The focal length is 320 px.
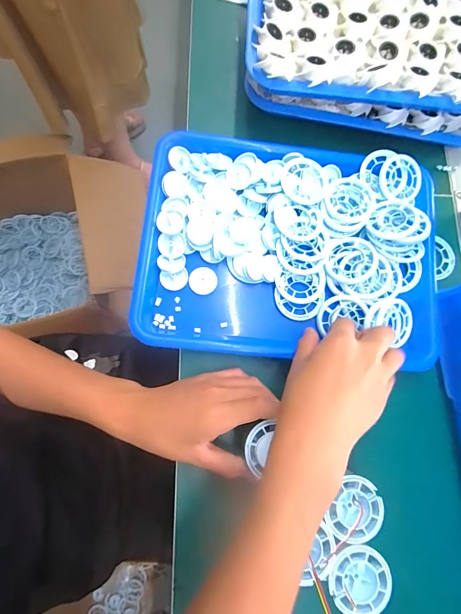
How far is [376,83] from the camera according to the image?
1.142 ft

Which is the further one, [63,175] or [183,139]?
[63,175]

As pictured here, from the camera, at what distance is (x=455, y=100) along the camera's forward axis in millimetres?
366

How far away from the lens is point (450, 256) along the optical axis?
15.80 inches

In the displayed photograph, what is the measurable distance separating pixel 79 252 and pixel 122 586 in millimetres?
977

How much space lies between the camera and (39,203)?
2.952ft

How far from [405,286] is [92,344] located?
1.577 feet

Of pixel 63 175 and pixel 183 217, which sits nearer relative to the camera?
pixel 183 217

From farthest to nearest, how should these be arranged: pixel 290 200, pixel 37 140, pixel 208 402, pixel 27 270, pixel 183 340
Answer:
pixel 27 270
pixel 37 140
pixel 290 200
pixel 183 340
pixel 208 402

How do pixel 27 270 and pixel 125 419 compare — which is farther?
pixel 27 270

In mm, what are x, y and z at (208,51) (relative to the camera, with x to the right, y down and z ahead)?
(-37, -435, 547)

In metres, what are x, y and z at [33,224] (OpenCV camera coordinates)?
(-0.585, -0.244, 0.954)

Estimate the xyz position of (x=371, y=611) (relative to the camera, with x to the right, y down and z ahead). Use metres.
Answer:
(0.119, 0.258, 0.272)

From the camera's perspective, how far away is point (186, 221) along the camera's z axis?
36.4 centimetres

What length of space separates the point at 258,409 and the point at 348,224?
0.232 metres

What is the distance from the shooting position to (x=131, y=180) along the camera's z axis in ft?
2.687

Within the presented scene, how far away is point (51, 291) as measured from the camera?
95.2 cm

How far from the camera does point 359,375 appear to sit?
253mm

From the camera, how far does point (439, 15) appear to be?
389 millimetres

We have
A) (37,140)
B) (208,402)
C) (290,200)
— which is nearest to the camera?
(208,402)

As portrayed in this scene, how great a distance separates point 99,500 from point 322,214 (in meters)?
0.486

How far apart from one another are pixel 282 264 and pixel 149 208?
0.160 m

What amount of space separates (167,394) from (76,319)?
44.9 centimetres
